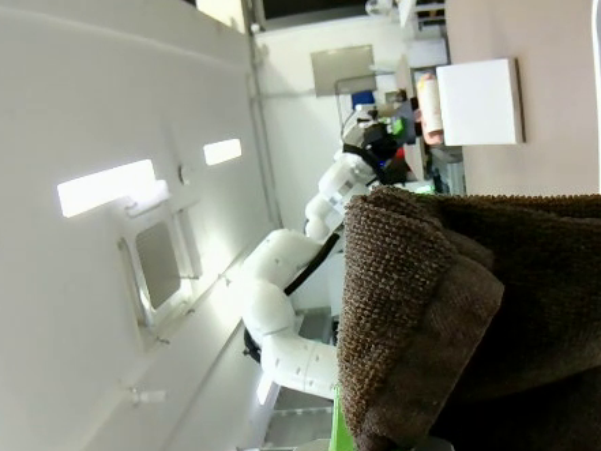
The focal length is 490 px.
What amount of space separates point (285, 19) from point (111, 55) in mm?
3386

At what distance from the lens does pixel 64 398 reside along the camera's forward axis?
2.17 metres

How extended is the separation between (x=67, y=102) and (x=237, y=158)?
2864mm

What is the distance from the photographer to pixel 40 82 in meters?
2.31

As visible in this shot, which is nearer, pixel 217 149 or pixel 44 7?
pixel 44 7

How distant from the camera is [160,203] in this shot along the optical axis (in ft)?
11.64

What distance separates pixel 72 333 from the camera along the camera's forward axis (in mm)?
2350

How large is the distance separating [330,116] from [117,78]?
329.5 cm

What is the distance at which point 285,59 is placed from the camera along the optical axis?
5982 millimetres

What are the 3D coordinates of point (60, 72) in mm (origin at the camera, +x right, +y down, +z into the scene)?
(-1354, -865, 2487)

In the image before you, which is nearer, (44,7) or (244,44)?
(44,7)

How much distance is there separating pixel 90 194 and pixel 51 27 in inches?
38.97

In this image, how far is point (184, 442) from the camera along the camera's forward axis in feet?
10.59

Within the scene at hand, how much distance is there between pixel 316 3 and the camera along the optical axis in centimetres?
584.0

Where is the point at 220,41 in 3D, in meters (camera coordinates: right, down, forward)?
(-0.918, -2.039, 5.233)

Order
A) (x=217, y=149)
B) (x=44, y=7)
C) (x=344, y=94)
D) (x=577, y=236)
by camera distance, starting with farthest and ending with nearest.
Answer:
(x=344, y=94)
(x=217, y=149)
(x=44, y=7)
(x=577, y=236)

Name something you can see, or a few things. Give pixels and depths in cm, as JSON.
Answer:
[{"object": "cloth", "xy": [517, 319], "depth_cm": 10.1}]

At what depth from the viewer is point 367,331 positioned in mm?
100
